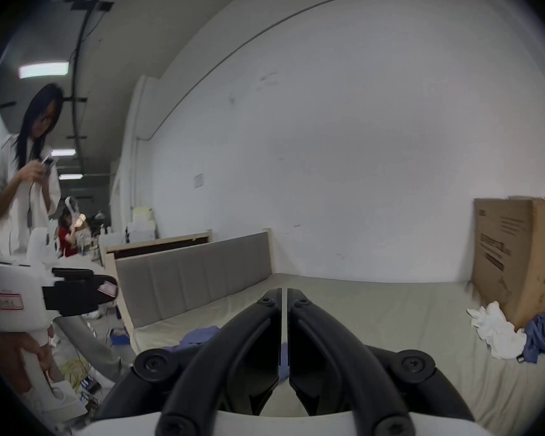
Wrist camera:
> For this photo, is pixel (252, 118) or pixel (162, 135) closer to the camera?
pixel (252, 118)
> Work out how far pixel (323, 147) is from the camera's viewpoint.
approximately 1.2 m
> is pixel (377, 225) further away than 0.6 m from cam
yep
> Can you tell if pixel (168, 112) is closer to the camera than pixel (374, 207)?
nope
